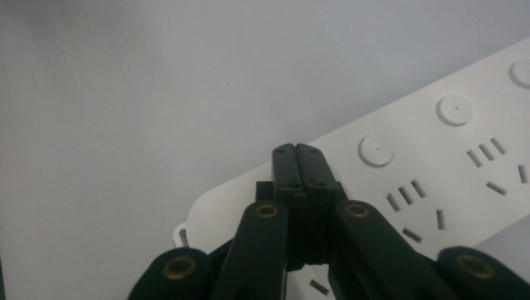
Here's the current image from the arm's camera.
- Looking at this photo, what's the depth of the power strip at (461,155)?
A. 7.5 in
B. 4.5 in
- B
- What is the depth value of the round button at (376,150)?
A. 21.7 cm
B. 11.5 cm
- B
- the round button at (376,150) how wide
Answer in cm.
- 1.4 cm
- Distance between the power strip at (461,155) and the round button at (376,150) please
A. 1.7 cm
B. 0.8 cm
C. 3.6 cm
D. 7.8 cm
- C
